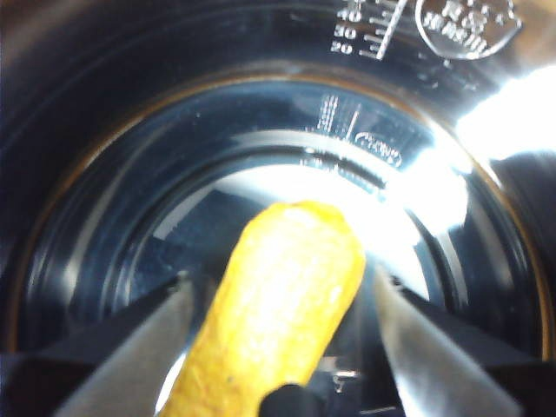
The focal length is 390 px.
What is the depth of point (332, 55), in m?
0.142
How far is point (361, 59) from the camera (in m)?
0.141
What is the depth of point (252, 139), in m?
0.166
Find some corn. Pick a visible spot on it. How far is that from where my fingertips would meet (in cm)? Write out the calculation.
Where the fingertips would meet: pixel (284, 282), depth ≈ 13.4 cm
Corn: pixel (278, 305), depth ≈ 11.1 cm
Forward = object depth - fingertip depth = 11.1 - 13.4 = -2.3 cm
Right of the fingertips ≈ -0.2 cm
Down from the fingertips ≈ 0.2 cm
Distance = √(forward² + right² + down²) = √((-2.3)² + (-0.2)² + 0.2²) = 2.3 cm
